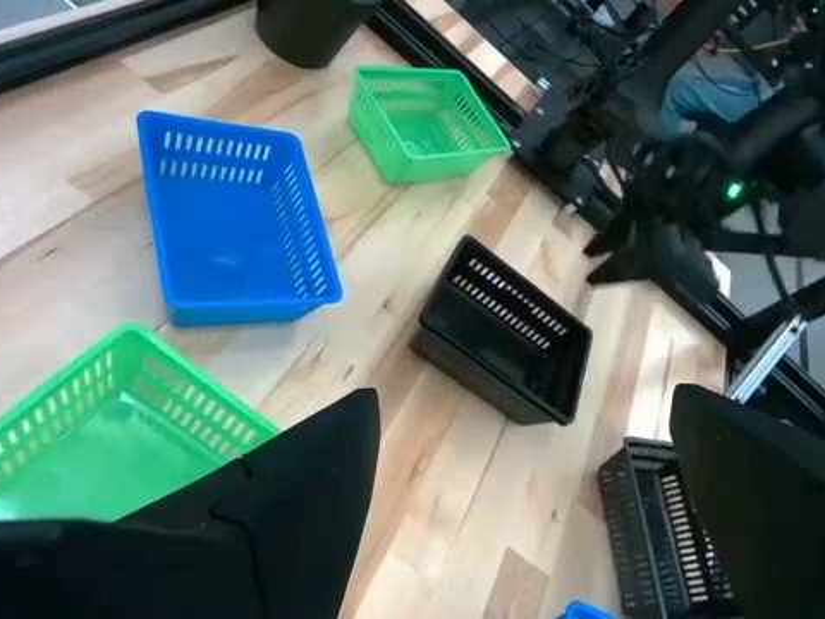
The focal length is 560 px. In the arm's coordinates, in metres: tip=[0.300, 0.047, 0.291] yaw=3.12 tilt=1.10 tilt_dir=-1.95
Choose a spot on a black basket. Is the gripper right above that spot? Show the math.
Black basket: pixel (501, 337)
Going straight down, the gripper lands at: (194, 612)
Error right in the image ≈ 0.211 m
Error up in the image ≈ 0.259 m
Image right, in the arm's axes = (cos(yaw), sin(yaw)) = (cos(3.12), sin(3.12)) = (-1.000, 0.022)
Image up, in the arm's axes = (-sin(yaw), cos(yaw)) = (-0.022, -1.000)
Move = error right × image right + error up × image up = 0.211 × (-1.000, 0.022) + 0.259 × (-0.022, -1.000) = (-0.217, -0.254) m
Target = tip + move = (0.300, 0.047) + (-0.217, -0.254) = (0.083, -0.207) m
Length of the move = √((-0.217)² + (-0.254)²) = 0.334 m
Lined up (within 0.02 m)? 0.334 ≥ 0.02, so no
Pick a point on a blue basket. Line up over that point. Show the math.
Blue basket: pixel (246, 258)
Going straight down, the gripper lands at: (194, 612)
Error right in the image ≈ -0.032 m (measured in the arm's xy plane; from this camera angle, the point appears right of the landing spot)
Error up in the image ≈ 0.243 m
Image right, in the arm's axes = (cos(yaw), sin(yaw)) = (cos(3.12), sin(3.12)) = (-1.000, 0.022)
Image up, in the arm's axes = (-sin(yaw), cos(yaw)) = (-0.022, -1.000)
Move = error right × image right + error up × image up = -0.032 × (-1.000, 0.022) + 0.243 × (-0.022, -1.000) = (0.027, -0.244) m
Target = tip + move = (0.300, 0.047) + (0.027, -0.244) = (0.327, -0.197) m
Length of the move = √(0.027² + (-0.244)²) = 0.245 m
Lined up to begin with (within 0.02 m)? 0.245 ≥ 0.02, so no
